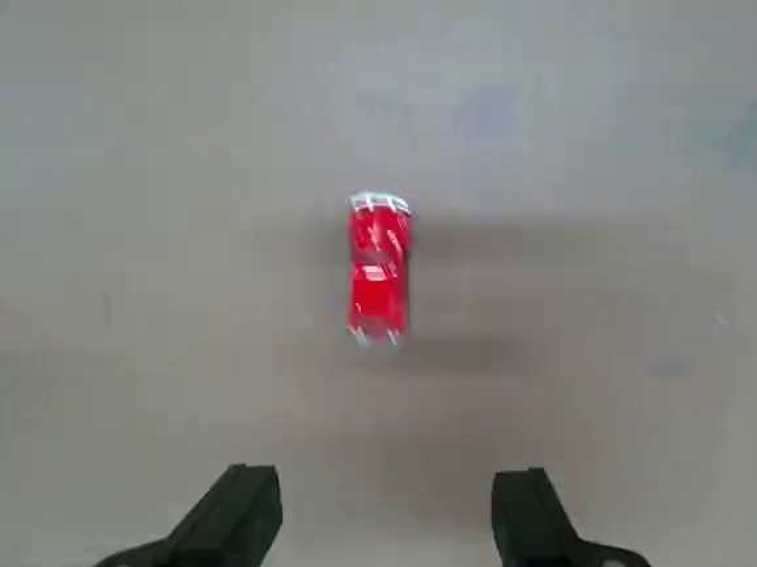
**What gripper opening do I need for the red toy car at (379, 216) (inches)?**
1.7 inches

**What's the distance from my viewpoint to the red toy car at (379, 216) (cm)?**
37.5 centimetres

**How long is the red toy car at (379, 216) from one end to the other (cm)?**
12.0 centimetres

